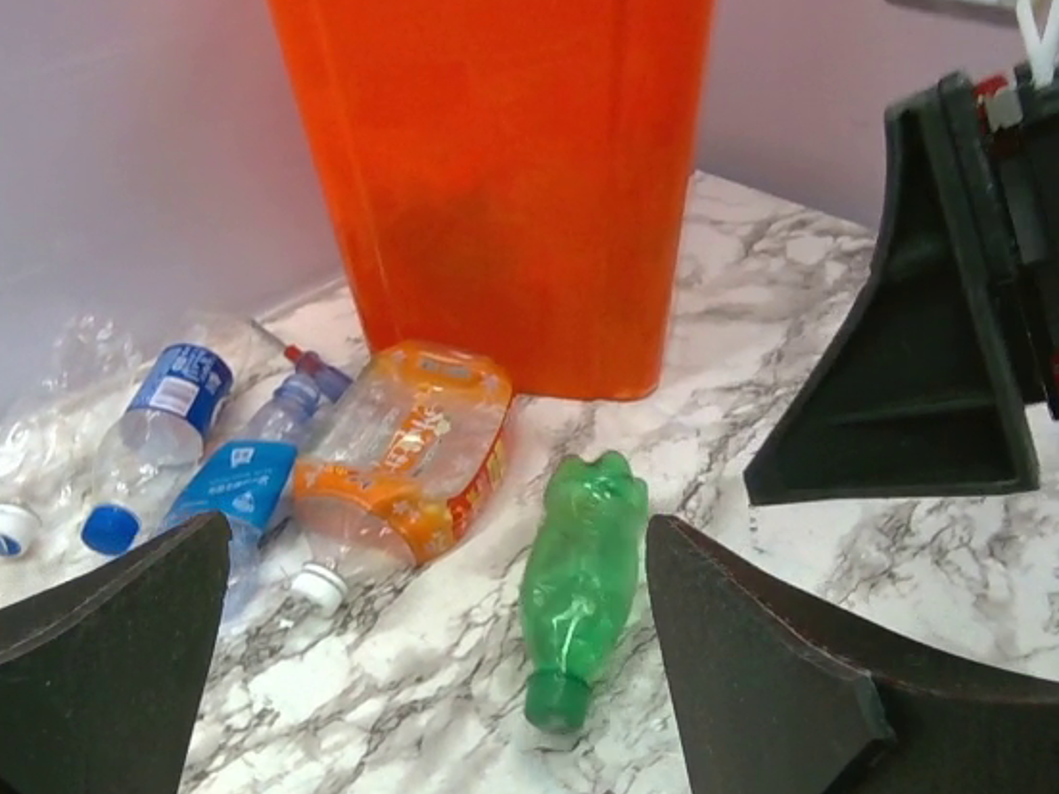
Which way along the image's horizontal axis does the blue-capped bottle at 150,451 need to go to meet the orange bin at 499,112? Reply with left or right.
right
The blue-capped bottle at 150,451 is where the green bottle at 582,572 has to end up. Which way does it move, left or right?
left
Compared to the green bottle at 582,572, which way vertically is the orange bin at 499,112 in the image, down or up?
up
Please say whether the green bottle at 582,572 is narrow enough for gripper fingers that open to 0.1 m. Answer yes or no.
yes
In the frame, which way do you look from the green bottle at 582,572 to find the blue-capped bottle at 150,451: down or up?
up
